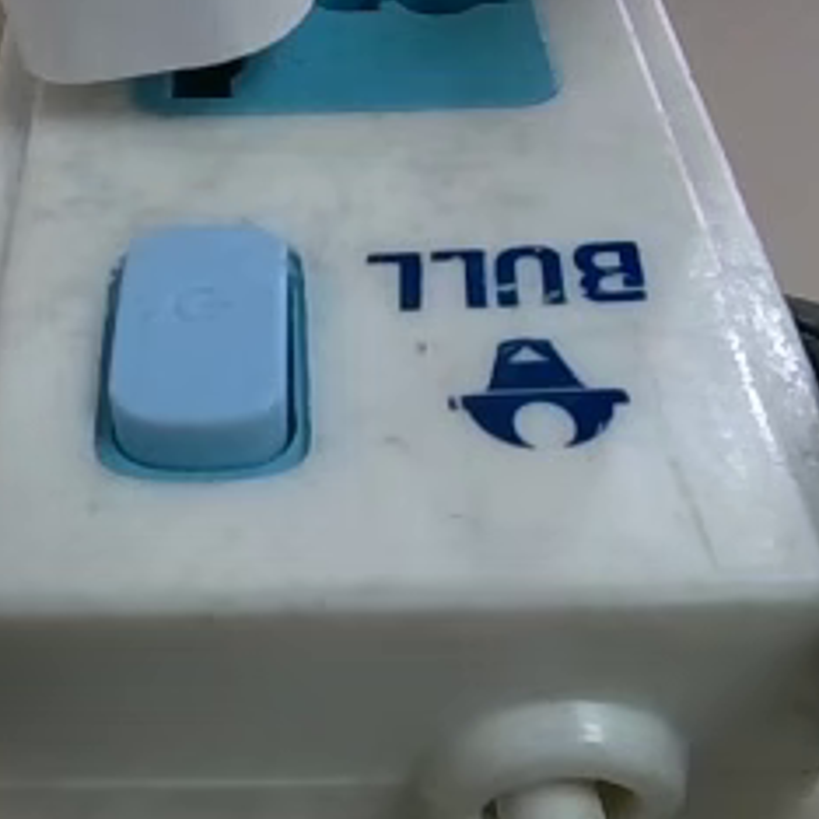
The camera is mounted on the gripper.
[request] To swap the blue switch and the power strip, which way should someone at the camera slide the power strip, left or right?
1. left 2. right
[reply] 1.
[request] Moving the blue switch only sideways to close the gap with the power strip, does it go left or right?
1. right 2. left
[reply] 1.
